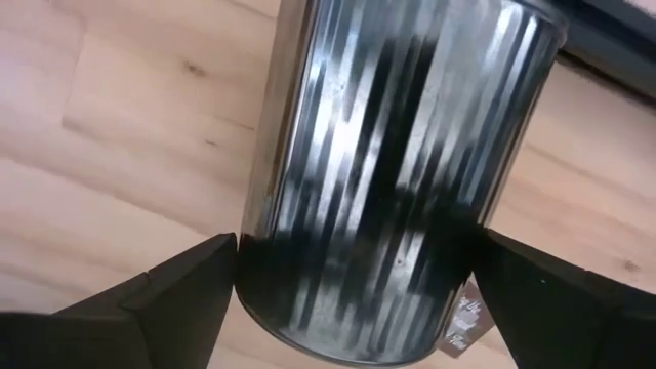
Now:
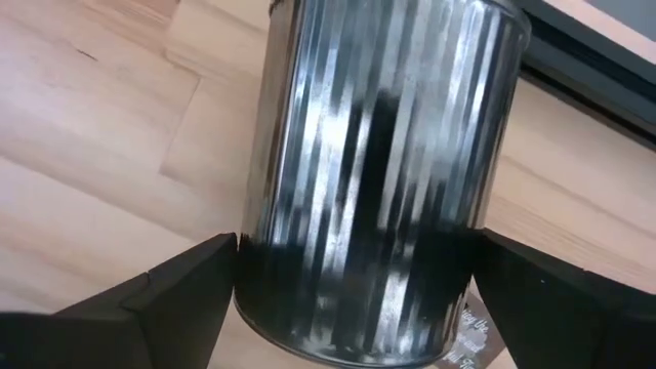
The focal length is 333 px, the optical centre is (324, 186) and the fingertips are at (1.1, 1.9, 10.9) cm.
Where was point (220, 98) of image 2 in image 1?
[115, 40]
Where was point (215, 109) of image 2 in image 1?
[112, 53]
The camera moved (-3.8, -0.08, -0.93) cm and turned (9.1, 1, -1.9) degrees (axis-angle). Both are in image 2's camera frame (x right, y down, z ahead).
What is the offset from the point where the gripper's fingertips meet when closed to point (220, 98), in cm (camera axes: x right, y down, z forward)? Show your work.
In image 1: (115, 40)
Lens distortion: small
Without the rotation = (115, 40) rotated by (-9.1, -1, 1.9) degrees = (123, 92)
Parallax in x = 123 - 220 = -97 px
Pixels from centre = 123 - 324 = -201 px
Depth = (focal length · move right - pixels from centre · move ahead) / parallax = (333 · (-3.8) - (-201) · (-0.93)) / (-97) = (-1265.4 - 186.93) / (-97) = -1452.33 / (-97) = 15.0 cm
Right of the camera = (x - centre x) · depth / focal length = (220 - 324) · 15.0 / 333 = -4.7 cm
Down from the camera = (y - centre y) · depth / focal length = (98 - 186) · 15.0 / 333 = -4.0 cm
From the fingertips = (right, down, depth) - fingertips = (-4.7, -4.0, 15.0) - (1.1, 1.9, 10.9) = (-5.8, -5.9, 4.1) cm
Between the fingers? no
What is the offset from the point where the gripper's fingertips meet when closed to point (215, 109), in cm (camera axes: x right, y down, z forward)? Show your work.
In image 1: (112, 53)
Lens distortion: small
Without the rotation = (112, 53) rotated by (-9.1, -1, 1.9) degrees = (118, 103)
Parallax in x = 118 - 215 = -97 px
Pixels from centre = 118 - 324 = -206 px
Depth = (focal length · move right - pixels from centre · move ahead) / parallax = (333 · (-3.8) - (-206) · (-0.93)) / (-97) = (-1265.4 - 191.58) / (-97) = -1456.98 / (-97) = 15.0 cm
Right of the camera = (x - centre x) · depth / focal length = (215 - 324) · 15.0 / 333 = -4.9 cm
Down from the camera = (y - centre y) · depth / focal length = (109 - 186) · 15.0 / 333 = -3.5 cm
From the fingertips = (right, down, depth) - fingertips = (-4.9, -3.5, 15.0) - (1.1, 1.9, 10.9) = (-6.0, -5.4, 4.1) cm
Between the fingers? no
